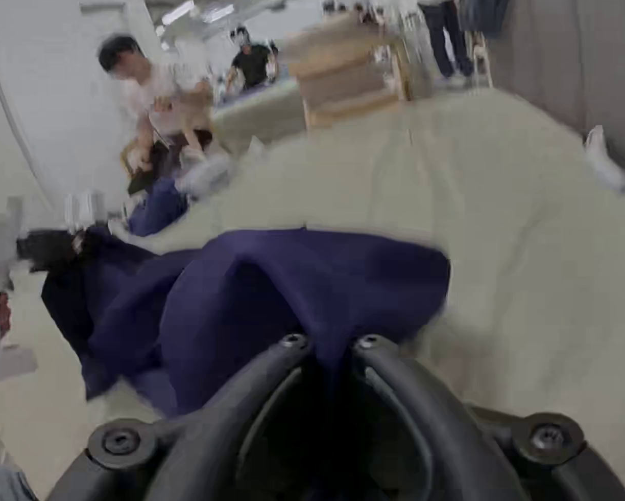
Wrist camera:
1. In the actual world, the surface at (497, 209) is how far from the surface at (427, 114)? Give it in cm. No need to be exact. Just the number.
48
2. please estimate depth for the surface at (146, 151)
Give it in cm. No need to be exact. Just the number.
131
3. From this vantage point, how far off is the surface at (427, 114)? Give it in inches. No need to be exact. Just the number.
28
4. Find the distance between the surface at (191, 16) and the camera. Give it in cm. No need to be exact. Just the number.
585
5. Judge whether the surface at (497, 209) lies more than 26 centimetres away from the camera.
yes
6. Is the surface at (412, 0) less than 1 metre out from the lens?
no
